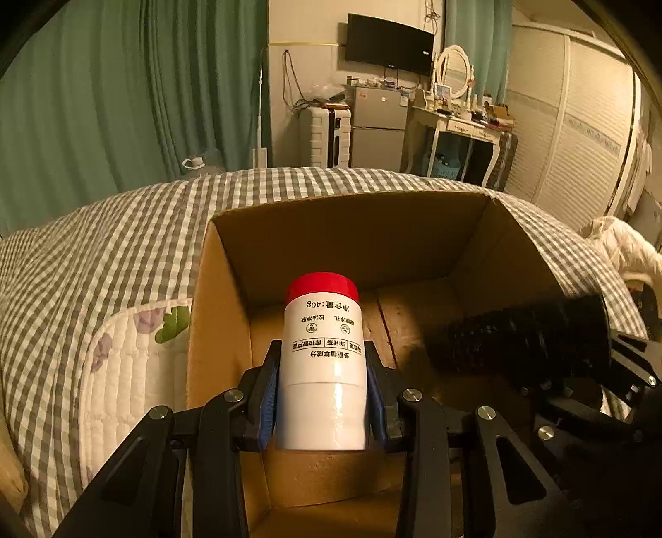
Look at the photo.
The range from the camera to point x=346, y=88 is 134.3 cm.
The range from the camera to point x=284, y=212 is 15.1 cm.
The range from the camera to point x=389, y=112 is 142.2 cm.
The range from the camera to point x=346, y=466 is 14.9 cm.
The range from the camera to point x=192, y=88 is 132.4 cm.
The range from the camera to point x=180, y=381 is 17.6 cm.
